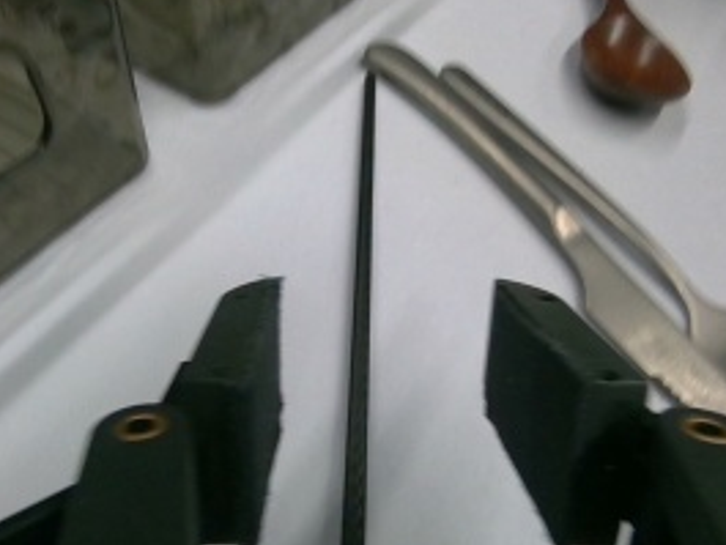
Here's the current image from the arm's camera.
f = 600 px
The estimated distance from the black chopstick near (360, 319) to pixel (658, 439) is 10.8 cm.
Pixel (658, 439) has a depth from the camera of 6.9 cm.
Between pixel (6, 39) and pixel (669, 190), the one more in the foreground is pixel (6, 39).
Going straight from pixel (584, 338) to pixel (352, 373) covers 8.7 cm.
In this image, the depth of the black chopstick near (360, 319) is roughly 17.1 cm.
